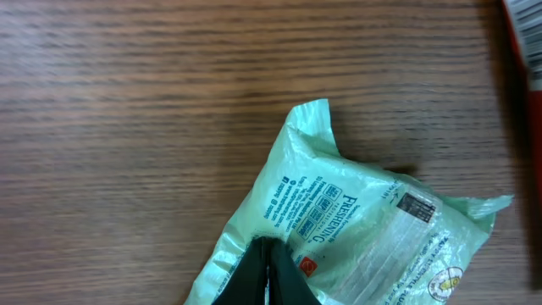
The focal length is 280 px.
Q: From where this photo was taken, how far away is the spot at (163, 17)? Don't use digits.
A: three inches
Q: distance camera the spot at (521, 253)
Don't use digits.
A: five inches
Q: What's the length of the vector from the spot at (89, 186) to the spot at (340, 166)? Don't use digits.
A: three inches
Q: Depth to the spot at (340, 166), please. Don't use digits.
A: three inches
